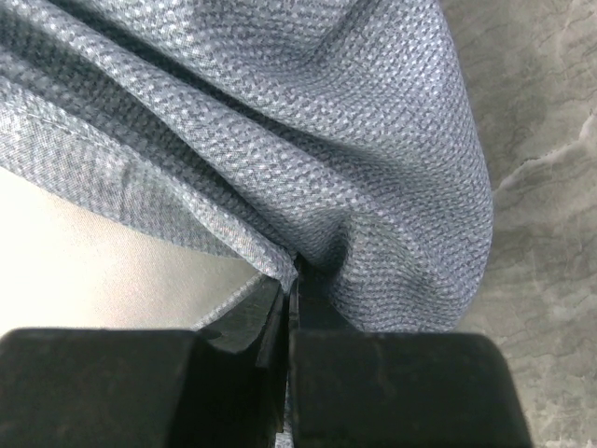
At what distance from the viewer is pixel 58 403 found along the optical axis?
0.099 ft

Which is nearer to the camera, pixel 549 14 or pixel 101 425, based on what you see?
pixel 101 425

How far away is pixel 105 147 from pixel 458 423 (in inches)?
5.07

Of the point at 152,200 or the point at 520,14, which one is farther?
the point at 520,14

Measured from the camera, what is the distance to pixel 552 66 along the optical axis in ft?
0.588

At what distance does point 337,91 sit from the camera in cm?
11.4

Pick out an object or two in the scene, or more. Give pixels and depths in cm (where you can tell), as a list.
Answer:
- pillow (76, 271)
- pillowcase (354, 112): 11.1 cm

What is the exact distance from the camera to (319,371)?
0.032 metres

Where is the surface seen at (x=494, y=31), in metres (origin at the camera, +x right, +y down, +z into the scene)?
(0.098, -0.099, 0.188)

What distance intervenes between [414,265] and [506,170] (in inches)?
3.86

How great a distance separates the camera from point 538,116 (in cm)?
18.3

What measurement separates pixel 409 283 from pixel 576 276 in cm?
10.6

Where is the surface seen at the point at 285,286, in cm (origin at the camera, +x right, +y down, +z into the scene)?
(-0.6, 1.9, 11.2)

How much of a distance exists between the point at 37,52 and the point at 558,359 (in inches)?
10.00

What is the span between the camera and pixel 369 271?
0.425ft

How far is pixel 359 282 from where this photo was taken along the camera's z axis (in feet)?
0.428

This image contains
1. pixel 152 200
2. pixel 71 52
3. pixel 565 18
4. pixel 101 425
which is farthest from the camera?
pixel 565 18

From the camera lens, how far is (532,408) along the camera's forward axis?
0.191 metres
